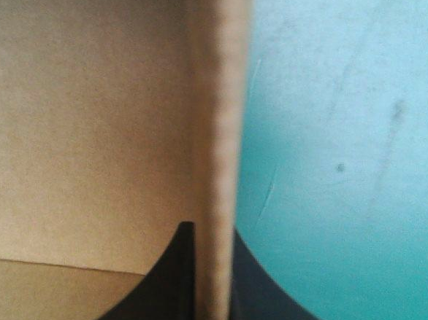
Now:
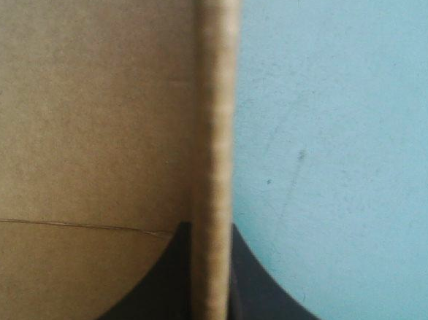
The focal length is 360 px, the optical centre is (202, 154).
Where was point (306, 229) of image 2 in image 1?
[410, 233]
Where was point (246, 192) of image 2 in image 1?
[302, 190]
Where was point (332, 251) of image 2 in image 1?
out of view
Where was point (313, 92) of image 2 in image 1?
out of view
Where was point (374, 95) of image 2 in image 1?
out of view
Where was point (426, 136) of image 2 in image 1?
out of view
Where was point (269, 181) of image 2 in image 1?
[340, 167]
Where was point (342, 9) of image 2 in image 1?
out of view
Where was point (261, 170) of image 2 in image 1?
[324, 149]
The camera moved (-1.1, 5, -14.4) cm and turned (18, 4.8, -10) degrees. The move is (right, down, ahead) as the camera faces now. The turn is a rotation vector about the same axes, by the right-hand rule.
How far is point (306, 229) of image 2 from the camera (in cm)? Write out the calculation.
In image 1: (410, 233)
Lens distortion: small
Corrected for the turn = (410, 233) rotated by (-18, -4.8, 10) degrees = (369, 396)
Parallax in y = 396 - 229 = 167 px
Pixels from centre = 396 - 154 = 242 px
Depth = (focal length × move down - pixels from centre × move ahead) / parallax = (360 × 5 - 242 × (-14.4)) / 167 = (1800 - (-3484.8)) / 167 = 5284.8 / 167 = 31.6 cm
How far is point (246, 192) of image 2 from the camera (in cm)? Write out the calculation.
In image 1: (302, 190)
Lens distortion: small
Corrected for the turn = (302, 190) rotated by (-18, -4.8, 10) degrees = (259, 326)
Parallax in y = 326 - 192 = 134 px
Pixels from centre = 326 - 154 = 172 px
Depth = (focal length × move down - pixels from centre × move ahead) / parallax = (360 × 5 - 172 × (-14.4)) / 134 = (1800 - (-2476.8)) / 134 = 4276.8 / 134 = 31.9 cm
